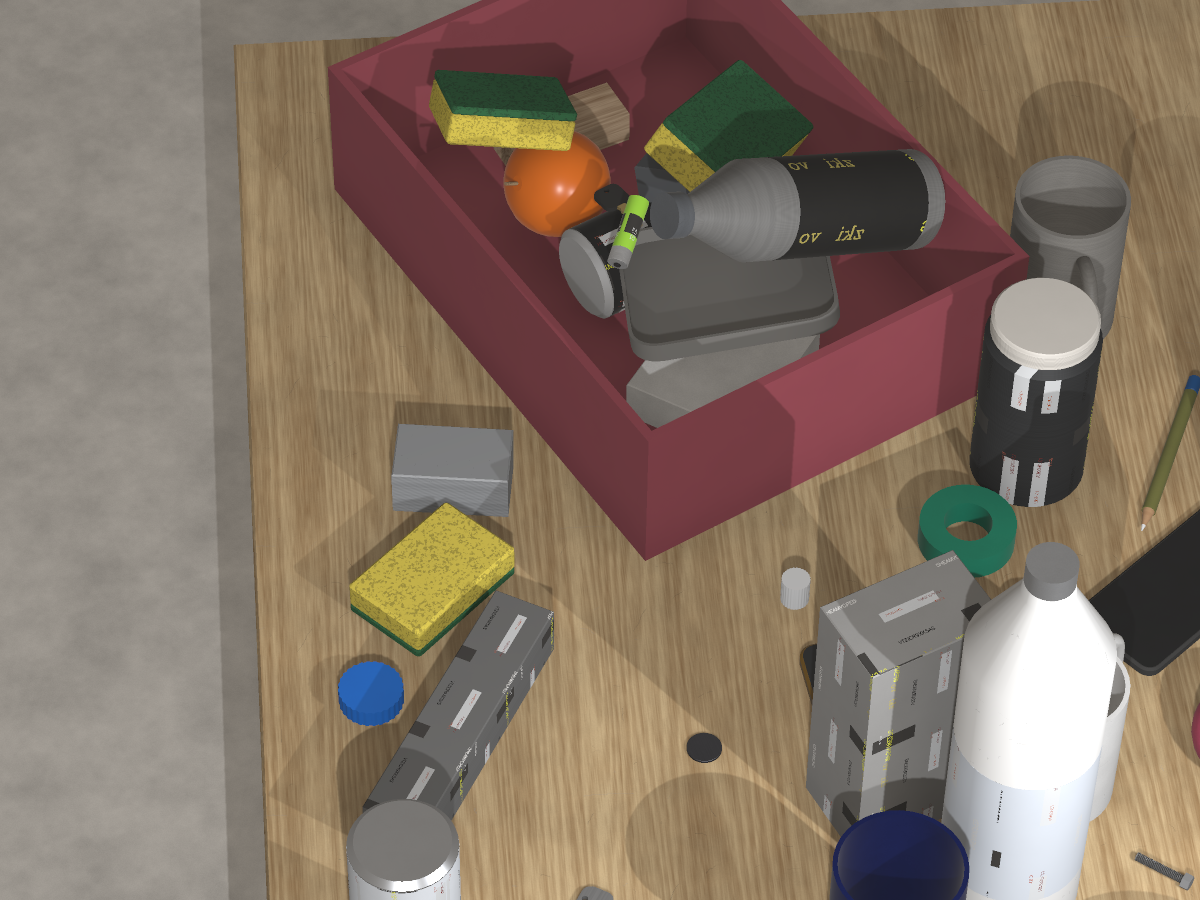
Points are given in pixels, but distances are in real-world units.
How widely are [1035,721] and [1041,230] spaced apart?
19.67 inches

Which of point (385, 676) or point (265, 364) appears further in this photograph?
point (265, 364)

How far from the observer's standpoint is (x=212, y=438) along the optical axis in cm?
376.5

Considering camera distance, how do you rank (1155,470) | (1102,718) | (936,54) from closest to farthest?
(1102,718) → (1155,470) → (936,54)

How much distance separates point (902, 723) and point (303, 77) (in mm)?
788

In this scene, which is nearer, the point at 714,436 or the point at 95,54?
the point at 714,436

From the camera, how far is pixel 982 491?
108.53 inches

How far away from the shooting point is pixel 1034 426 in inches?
106.45

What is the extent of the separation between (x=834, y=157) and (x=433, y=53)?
0.322m

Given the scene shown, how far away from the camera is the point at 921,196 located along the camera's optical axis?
9.103 ft

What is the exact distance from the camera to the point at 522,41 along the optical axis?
9.691 ft

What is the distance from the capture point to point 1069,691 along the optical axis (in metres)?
2.372

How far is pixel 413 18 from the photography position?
412.1 cm

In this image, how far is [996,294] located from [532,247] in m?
0.347

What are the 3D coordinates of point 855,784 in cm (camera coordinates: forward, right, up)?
(254.0, 15.5, -20.3)

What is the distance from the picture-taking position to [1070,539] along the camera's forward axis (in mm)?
2755

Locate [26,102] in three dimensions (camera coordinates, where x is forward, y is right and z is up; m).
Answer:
(4.040, -0.553, 0.335)
